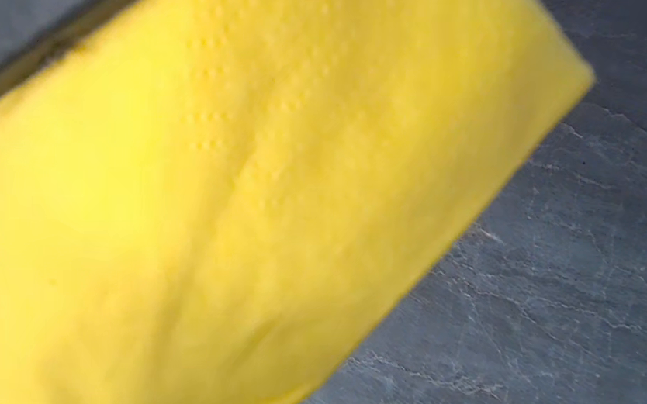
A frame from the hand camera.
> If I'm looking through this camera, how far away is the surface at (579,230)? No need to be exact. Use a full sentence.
The camera is separated from the surface at (579,230) by 14 inches.
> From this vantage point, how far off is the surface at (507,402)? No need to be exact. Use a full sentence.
In this image, the depth of the surface at (507,402) is roughly 13 inches.
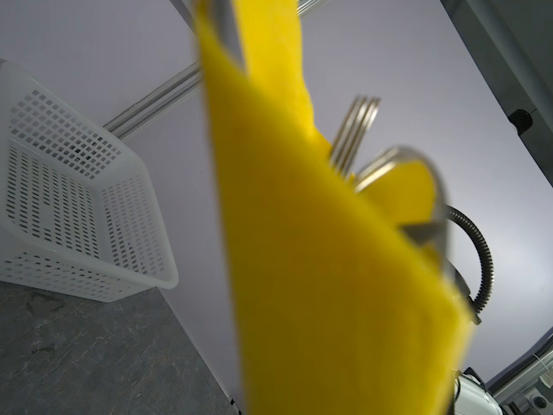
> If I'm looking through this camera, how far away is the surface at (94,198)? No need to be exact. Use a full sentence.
The camera is separated from the surface at (94,198) by 27 inches.
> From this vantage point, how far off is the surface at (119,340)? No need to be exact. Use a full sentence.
In this image, the depth of the surface at (119,340) is roughly 20 inches.
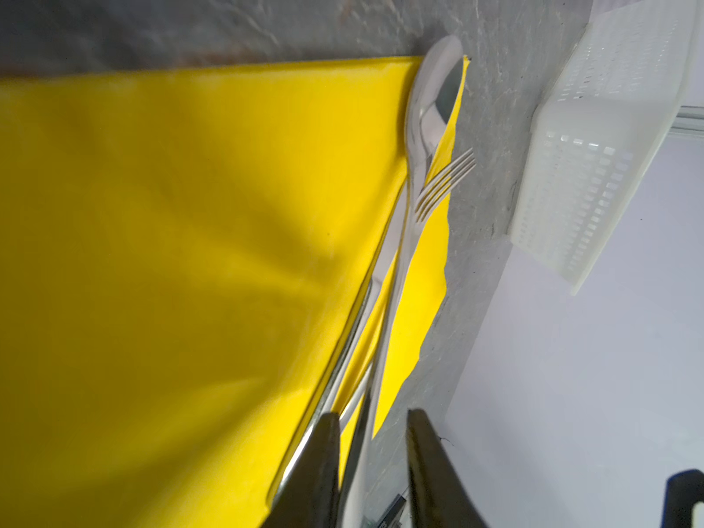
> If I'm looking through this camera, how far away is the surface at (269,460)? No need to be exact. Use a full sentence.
The camera is separated from the surface at (269,460) by 4 inches.
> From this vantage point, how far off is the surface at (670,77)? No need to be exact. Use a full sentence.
In this image, the depth of the surface at (670,77) is roughly 9 inches.
